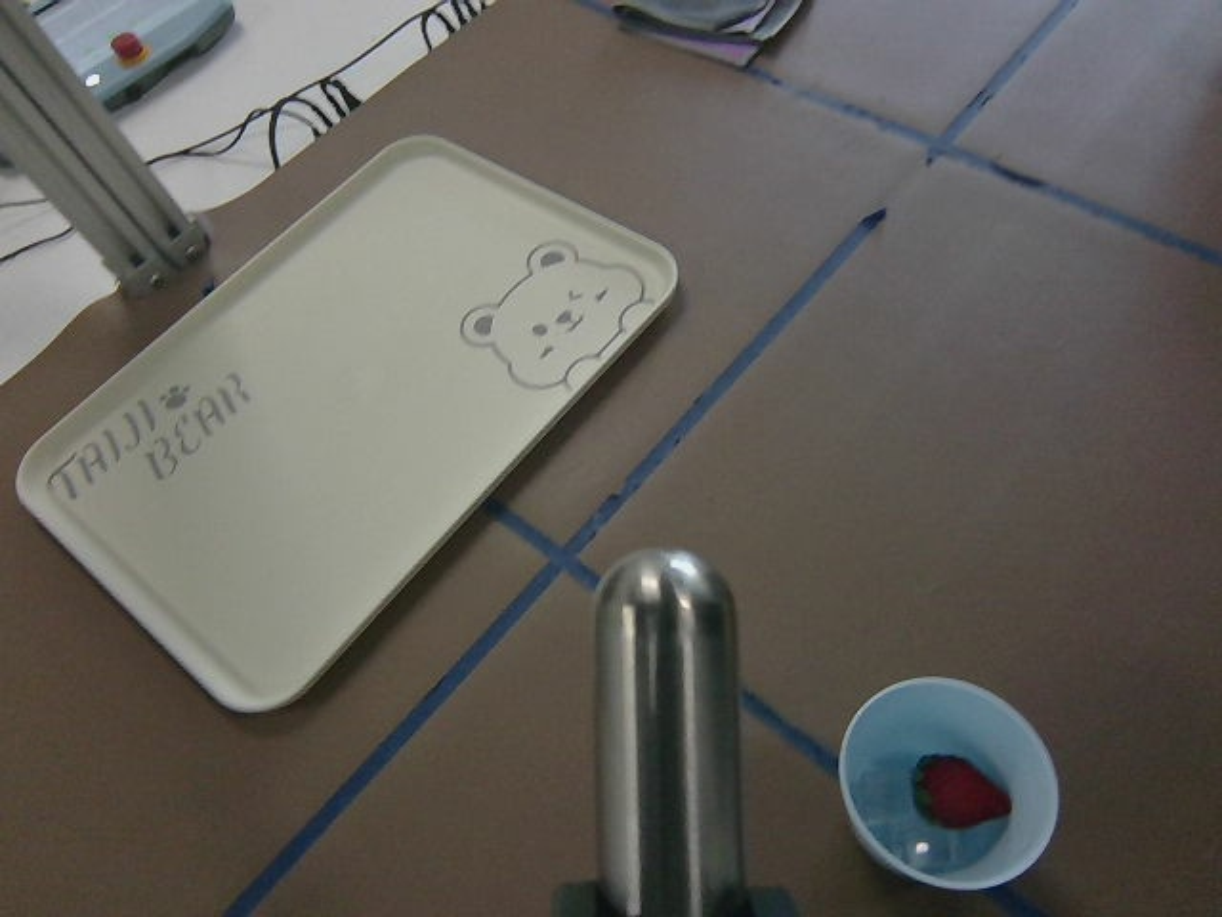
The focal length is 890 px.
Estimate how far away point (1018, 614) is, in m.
0.440
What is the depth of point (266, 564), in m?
0.510
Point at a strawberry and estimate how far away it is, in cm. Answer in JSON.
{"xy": [951, 793], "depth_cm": 37.8}
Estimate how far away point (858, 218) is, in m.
0.579
